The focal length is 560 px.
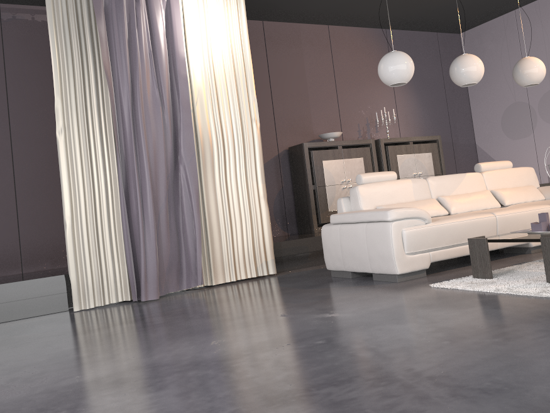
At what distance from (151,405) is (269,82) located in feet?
17.7

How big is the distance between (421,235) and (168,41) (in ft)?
9.14

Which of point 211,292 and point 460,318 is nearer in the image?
point 460,318

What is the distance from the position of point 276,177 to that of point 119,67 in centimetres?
268

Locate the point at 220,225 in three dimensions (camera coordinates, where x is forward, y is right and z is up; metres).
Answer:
(5.21, -0.50, -0.17)

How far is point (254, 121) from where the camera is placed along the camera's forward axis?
17.8 feet

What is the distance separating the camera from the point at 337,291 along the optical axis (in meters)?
4.03

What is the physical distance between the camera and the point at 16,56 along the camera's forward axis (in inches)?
216

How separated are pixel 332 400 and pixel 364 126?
6050 millimetres

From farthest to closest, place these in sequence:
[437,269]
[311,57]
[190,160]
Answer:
[311,57] → [190,160] → [437,269]

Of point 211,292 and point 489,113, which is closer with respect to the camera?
point 211,292

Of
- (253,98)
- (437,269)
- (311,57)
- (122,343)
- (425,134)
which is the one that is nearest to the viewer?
(122,343)

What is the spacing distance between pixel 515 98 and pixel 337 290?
525 centimetres

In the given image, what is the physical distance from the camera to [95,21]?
4765mm

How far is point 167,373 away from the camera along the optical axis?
7.85 feet

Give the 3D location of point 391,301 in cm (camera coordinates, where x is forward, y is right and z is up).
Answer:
(339, 70, -57)

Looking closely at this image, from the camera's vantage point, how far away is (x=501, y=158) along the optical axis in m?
8.17

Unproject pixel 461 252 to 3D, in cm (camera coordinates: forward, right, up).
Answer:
(437, 144, -36)

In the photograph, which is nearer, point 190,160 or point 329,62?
point 190,160

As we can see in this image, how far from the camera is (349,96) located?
7.45 metres

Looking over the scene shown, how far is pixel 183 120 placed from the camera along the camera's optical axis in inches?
194

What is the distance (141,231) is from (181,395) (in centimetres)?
273

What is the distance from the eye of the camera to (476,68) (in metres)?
4.98
